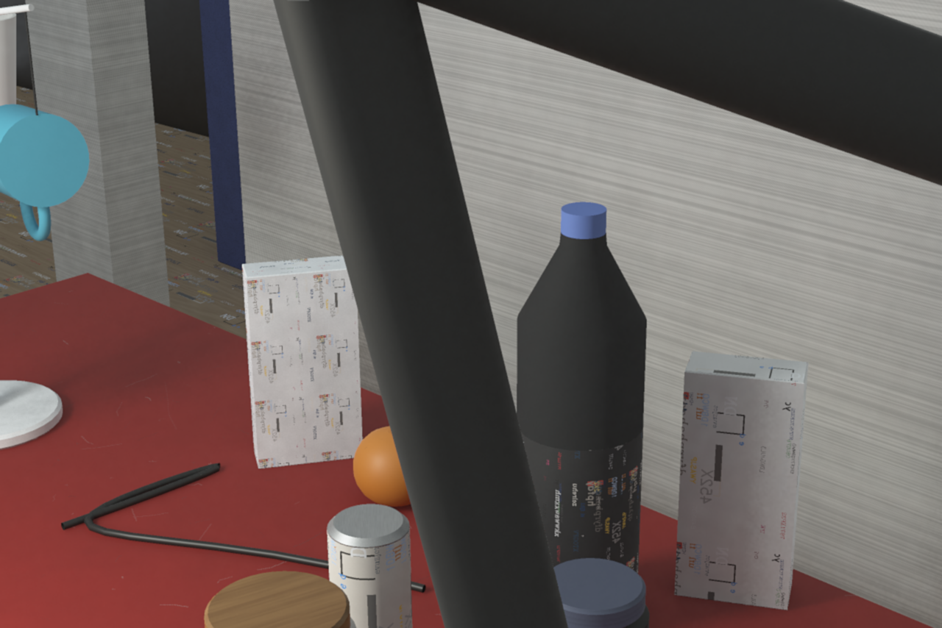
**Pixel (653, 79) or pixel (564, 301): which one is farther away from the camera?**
pixel (564, 301)

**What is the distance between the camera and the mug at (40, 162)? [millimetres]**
1299

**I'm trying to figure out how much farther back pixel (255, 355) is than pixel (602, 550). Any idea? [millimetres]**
248

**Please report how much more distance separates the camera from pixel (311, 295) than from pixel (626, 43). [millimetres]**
781

